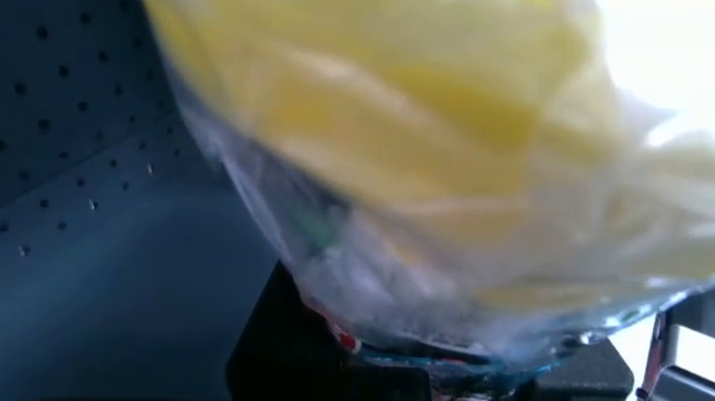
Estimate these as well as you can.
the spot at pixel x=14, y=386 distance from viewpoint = 9.1 in
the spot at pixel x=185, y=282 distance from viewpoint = 11.2 in
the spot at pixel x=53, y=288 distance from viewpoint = 10.8 in
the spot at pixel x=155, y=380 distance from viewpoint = 9.5 in
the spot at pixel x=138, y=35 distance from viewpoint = 10.9 in
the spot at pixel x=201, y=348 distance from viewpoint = 10.1 in
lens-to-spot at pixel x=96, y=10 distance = 9.8 in
